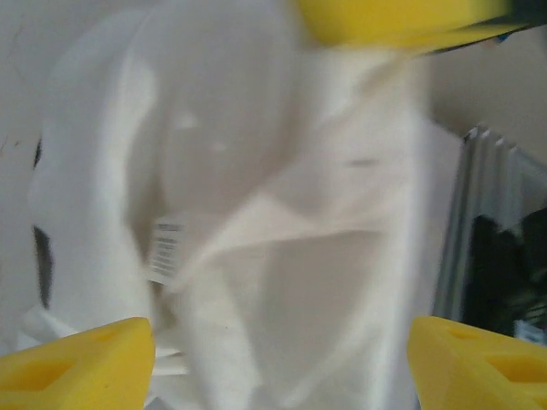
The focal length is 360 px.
> In terms of depth, which comes first from the camera: the surface at [486, 320] or the surface at [491, 15]?
The surface at [491, 15].
> The surface at [511, 141] or the surface at [520, 268], which one's closer?
The surface at [520, 268].
> Compute the depth of the surface at [529, 247] in camera coordinates.
~38.3 cm.
> Does the gap between the lens and the surface at [524, 330] exceed 20 cm?
Yes.
> How far away does the surface at [415, 239] sit from the point where this was shot?
~46.2 cm.
